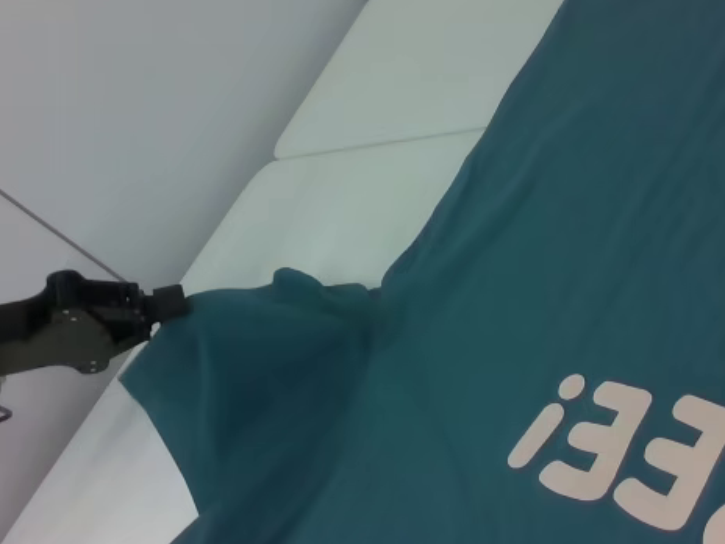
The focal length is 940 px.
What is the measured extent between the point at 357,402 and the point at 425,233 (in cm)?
12.3

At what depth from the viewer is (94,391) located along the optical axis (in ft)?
2.896

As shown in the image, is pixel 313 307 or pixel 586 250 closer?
pixel 586 250

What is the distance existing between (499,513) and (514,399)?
0.058 metres

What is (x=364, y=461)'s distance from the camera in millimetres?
498

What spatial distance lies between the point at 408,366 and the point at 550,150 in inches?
6.06

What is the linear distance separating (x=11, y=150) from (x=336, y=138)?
288mm

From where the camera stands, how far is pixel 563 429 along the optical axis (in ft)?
1.365

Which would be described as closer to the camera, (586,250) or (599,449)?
(599,449)

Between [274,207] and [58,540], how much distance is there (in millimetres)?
314

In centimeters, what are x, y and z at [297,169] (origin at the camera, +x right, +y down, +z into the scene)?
(-5.7, -9.0, 82.8)

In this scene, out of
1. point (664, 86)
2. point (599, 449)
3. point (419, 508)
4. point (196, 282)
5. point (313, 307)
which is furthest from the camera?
point (196, 282)

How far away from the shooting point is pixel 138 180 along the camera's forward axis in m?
0.890

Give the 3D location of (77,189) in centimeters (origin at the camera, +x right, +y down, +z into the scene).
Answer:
(-26.0, -7.5, 86.3)

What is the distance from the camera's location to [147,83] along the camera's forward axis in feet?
2.910

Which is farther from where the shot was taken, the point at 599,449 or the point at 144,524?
the point at 144,524

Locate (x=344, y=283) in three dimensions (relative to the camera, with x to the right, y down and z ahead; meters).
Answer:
(-0.012, 0.008, 0.638)

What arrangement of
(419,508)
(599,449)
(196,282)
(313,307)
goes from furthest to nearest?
(196,282) > (313,307) > (419,508) > (599,449)

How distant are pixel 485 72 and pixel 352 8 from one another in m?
0.353

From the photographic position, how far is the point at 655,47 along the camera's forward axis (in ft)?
1.774

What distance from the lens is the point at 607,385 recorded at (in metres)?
0.414

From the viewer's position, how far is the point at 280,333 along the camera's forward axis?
1.852ft

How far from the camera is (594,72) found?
0.569 metres
